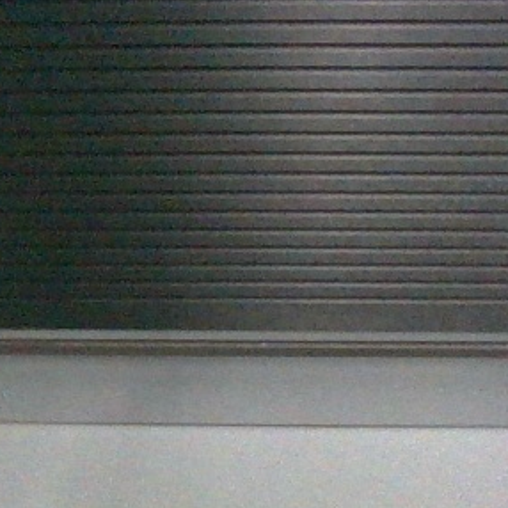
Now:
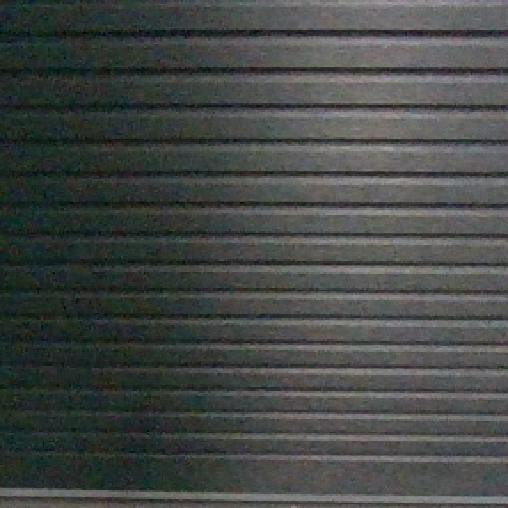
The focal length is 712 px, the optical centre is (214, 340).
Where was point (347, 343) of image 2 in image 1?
[312, 213]
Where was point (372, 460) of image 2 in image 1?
[333, 305]
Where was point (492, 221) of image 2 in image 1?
[407, 120]
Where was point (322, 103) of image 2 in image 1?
[289, 39]
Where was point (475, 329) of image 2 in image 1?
[400, 200]
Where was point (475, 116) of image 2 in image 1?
[390, 46]
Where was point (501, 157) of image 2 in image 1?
[410, 74]
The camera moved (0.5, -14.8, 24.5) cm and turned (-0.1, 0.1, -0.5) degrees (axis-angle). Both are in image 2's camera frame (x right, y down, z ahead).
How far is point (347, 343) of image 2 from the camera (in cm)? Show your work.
Same point in image 1: (312, 213)
Lens distortion: small
Without the rotation = (312, 213) rotated by (0.1, -0.1, 0.5) degrees = (312, 213)
Parallax in y = 213 - 343 = -130 px
Pixels from centre = 213 - 340 = -127 px
Depth = (focal length * move down - pixels from centre * move ahead) / parallax = (712 * (-14.8) - (-127) * 24.5) / (-130) = (-10537.6 - (-3111.5)) / (-130) = -7426.1 / (-130) = 57.1 cm
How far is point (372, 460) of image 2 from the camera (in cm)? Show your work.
Same point in image 1: (333, 305)
Lens distortion: small
Without the rotation = (333, 305) rotated by (0.1, -0.1, 0.5) degrees = (332, 305)
Parallax in y = 305 - 460 = -155 px
Pixels from centre = 305 - 340 = -35 px
Depth = (focal length * move down - pixels from centre * move ahead) / parallax = (712 * (-14.8) - (-35) * 24.5) / (-155) = (-10537.6 - (-857.5)) / (-155) = -9680.1 / (-155) = 62.5 cm
